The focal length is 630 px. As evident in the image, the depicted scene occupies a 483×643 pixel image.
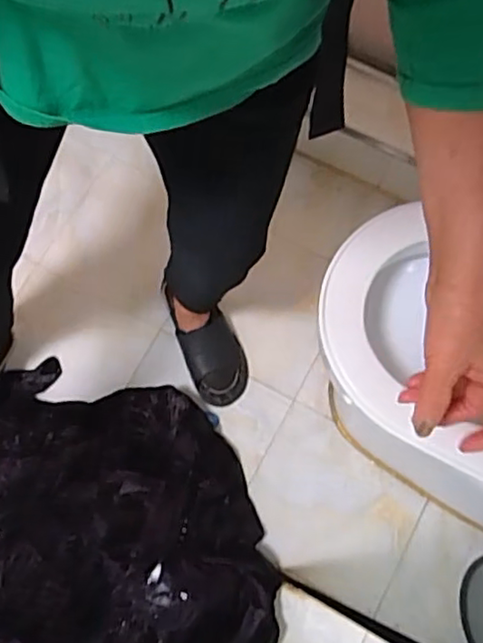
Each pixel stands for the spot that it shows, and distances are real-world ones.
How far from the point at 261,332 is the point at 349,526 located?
39.9cm

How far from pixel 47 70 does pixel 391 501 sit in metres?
0.987

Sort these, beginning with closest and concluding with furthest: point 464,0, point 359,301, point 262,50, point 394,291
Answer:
point 464,0, point 262,50, point 359,301, point 394,291

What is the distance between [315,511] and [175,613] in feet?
1.036

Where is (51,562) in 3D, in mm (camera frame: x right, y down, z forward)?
(-317, 403, 1014)

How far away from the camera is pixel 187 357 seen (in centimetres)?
119.9

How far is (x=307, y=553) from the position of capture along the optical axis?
1.124 meters

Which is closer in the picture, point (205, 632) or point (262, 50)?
point (262, 50)

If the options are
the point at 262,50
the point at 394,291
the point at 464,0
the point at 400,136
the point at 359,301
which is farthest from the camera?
the point at 400,136

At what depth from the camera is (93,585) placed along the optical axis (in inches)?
40.89

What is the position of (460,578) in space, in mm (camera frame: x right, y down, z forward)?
(385, 454, 1124)

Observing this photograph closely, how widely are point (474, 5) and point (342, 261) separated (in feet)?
1.535

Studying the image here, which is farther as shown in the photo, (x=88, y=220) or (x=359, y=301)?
(x=88, y=220)

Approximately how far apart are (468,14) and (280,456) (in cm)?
89.0

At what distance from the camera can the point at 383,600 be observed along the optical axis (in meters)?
1.093

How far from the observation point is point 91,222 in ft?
4.339

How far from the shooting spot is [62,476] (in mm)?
1069

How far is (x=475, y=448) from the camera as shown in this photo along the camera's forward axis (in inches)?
20.26

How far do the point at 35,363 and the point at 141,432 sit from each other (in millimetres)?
282

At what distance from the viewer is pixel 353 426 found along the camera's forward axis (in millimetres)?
1186

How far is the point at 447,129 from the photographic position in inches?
17.46

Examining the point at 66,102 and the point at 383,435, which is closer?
the point at 66,102

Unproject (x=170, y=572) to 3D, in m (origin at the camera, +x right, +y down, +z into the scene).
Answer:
(-0.115, 0.410, 1.003)
